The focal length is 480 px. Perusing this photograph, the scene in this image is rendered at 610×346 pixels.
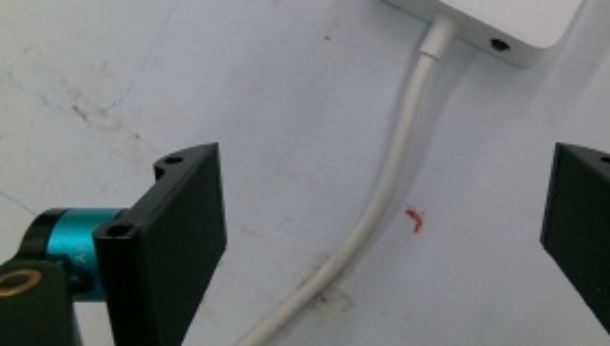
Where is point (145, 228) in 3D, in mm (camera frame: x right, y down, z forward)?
(-25, 9, 76)

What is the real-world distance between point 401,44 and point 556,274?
124 mm

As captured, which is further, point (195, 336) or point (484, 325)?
point (195, 336)

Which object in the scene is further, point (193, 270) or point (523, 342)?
point (523, 342)

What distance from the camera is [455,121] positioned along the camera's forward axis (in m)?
0.209

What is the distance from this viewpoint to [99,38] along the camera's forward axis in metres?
0.245

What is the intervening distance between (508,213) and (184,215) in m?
0.160

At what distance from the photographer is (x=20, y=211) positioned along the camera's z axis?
0.251 metres

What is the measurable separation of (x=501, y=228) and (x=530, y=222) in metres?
0.013

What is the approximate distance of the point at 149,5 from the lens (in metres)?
0.240

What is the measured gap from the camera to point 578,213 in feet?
0.311

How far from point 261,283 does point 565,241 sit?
0.150 metres

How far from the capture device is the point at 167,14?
0.780 feet

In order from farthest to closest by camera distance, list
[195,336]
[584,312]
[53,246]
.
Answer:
[195,336] → [584,312] → [53,246]

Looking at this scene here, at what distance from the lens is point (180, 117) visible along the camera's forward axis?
23.6 centimetres

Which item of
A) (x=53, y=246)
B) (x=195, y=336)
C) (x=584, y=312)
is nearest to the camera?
(x=53, y=246)

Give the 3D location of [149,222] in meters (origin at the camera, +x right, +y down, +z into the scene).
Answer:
(-0.025, 0.008, 0.078)

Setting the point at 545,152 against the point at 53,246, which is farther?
the point at 545,152

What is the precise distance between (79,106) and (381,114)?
0.151 m

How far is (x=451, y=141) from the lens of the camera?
210 millimetres

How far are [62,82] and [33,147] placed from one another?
0.036 meters

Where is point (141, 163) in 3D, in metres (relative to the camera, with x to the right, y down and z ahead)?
(-0.080, -0.005, 0.239)

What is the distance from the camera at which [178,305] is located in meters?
0.087
